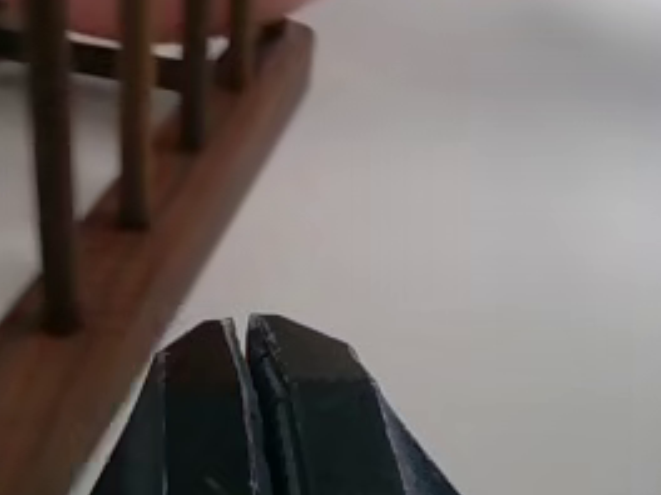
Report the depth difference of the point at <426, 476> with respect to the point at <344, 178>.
about -203 mm
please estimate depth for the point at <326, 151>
about 290 mm
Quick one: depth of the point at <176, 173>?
about 238 mm
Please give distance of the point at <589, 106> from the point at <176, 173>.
about 149 mm
